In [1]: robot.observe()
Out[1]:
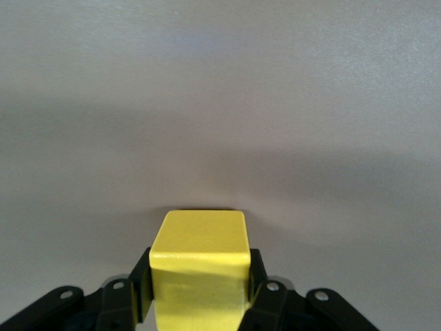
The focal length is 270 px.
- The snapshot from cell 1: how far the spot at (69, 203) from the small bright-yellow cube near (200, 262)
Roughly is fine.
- 12 cm
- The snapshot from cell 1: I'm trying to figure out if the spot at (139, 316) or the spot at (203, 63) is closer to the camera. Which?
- the spot at (139, 316)
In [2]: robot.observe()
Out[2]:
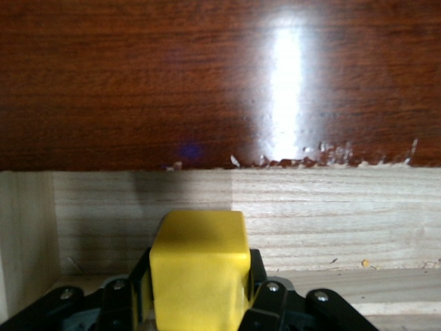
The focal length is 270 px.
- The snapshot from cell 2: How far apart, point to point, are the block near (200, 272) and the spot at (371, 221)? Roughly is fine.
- 14 cm
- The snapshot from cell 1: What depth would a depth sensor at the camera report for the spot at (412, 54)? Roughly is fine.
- 16 cm
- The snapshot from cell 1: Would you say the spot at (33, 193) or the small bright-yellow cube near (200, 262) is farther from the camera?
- the spot at (33, 193)
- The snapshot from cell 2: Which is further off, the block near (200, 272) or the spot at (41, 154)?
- the block near (200, 272)
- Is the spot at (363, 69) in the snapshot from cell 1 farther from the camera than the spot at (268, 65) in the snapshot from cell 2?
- yes
